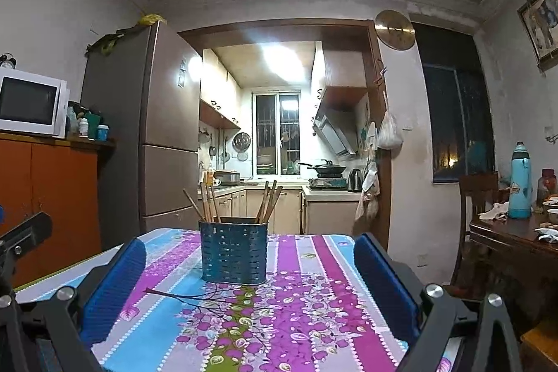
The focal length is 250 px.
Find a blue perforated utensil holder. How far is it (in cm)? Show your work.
Location: (233, 246)
Edge pixels: (201, 251), (266, 251)
Size in pixels = 266 - 201 = 65 px
Physical size ≈ 14.2 cm
Distance from the camera = focal length * physical size / size in pixels = 250 * 14.2 / 65 = 54.6 cm
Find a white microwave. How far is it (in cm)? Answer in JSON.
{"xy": [36, 114], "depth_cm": 71.6}
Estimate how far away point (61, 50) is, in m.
1.099
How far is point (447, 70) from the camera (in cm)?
152.4
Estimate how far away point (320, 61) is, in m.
2.147
